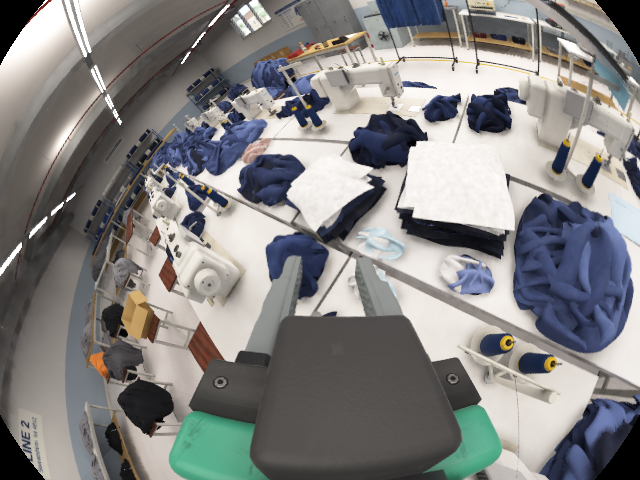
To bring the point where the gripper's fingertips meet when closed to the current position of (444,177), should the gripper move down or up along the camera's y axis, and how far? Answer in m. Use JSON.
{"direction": "up", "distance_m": 0.180}

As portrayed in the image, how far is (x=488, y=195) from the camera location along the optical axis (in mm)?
412

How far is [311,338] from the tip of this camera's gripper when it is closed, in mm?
127

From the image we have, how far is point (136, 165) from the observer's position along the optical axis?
698.5 cm

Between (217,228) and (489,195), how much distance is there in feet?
3.74

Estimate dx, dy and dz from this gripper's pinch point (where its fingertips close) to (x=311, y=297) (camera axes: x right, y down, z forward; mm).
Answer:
(-32, 150, 469)

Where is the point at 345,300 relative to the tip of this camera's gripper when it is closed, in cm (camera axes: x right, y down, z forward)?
(6.3, 14.6, 41.8)

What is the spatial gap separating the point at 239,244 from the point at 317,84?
36.14 inches

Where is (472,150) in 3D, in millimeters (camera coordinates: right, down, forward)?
(438, -257, 489)

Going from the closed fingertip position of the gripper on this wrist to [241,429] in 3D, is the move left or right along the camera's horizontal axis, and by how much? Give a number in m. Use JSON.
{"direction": "left", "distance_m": 0.025}

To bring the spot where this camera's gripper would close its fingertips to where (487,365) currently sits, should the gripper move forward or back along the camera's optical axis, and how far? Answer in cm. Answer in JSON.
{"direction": "forward", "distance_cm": 15.0}

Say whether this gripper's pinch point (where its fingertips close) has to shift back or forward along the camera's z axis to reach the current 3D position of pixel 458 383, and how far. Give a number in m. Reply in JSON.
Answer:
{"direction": "back", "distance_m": 0.122}

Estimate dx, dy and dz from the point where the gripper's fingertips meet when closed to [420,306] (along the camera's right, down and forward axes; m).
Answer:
(0.241, 0.144, 0.320)

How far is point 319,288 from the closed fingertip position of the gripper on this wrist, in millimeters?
487

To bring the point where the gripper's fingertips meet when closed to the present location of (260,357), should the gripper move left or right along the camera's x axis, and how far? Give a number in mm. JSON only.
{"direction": "left", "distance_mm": 28}

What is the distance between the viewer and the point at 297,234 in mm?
735

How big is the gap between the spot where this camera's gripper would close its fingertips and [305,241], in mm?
501

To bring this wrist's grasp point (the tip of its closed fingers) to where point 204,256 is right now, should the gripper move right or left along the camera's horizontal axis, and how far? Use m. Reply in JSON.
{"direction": "left", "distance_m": 0.363}

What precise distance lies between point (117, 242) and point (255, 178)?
25.750ft

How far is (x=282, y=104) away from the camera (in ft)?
5.13
